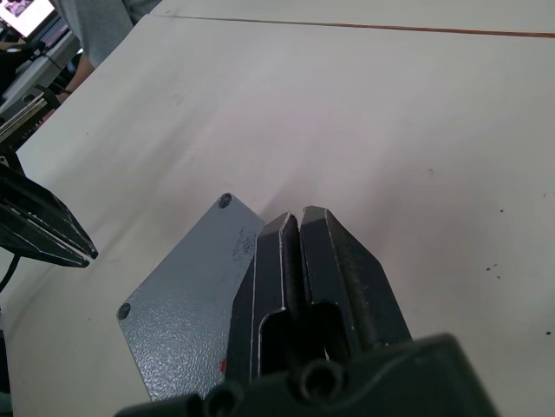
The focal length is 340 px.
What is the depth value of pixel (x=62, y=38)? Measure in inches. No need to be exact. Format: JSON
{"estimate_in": 43}
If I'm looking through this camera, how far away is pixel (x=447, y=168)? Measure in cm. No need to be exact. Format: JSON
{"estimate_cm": 16}
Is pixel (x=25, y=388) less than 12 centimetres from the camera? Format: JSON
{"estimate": false}
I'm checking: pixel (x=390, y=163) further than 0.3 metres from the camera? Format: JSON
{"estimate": false}
